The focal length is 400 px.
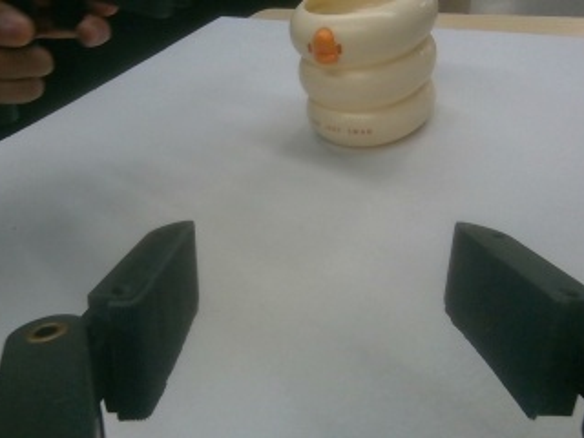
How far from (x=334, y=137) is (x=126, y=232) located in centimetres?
17.6

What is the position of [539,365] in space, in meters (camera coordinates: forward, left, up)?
(0.067, -0.042, -0.025)

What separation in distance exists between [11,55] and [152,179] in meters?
0.136

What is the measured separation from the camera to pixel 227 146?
35.8 centimetres

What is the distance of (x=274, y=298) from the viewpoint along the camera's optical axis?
0.756 ft

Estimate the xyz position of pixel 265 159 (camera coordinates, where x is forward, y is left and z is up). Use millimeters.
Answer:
(332, 22, 50)

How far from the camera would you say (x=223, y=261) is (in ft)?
0.849

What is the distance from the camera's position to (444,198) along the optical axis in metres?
0.259

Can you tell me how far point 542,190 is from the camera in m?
0.247

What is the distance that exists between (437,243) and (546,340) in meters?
0.174

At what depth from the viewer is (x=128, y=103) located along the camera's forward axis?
18.53 inches

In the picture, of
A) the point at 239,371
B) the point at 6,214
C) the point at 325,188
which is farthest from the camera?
the point at 6,214

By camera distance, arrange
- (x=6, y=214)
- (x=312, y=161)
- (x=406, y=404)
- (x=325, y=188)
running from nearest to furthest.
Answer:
(x=406, y=404) → (x=325, y=188) → (x=312, y=161) → (x=6, y=214)

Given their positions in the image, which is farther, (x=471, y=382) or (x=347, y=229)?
(x=347, y=229)

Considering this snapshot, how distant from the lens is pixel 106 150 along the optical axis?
15.74 inches

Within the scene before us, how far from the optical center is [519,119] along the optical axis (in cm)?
30.0

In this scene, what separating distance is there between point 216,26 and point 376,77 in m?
0.432

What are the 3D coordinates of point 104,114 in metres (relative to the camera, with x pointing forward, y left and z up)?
(0.462, 0.220, 0.124)

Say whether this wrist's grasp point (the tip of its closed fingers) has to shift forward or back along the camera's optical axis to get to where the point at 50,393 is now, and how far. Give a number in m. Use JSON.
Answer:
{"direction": "back", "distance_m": 0.059}

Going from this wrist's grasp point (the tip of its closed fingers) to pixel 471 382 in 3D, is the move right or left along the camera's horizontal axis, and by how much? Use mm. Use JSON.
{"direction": "right", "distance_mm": 73}

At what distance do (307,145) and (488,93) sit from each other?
15.8 centimetres

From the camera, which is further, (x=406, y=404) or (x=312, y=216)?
(x=312, y=216)

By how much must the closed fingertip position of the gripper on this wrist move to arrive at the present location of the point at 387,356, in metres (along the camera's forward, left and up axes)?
(0.081, -0.039, -0.061)

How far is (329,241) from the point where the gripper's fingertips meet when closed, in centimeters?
14.2

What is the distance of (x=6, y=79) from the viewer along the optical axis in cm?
24.3

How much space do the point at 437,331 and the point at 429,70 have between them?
0.621ft
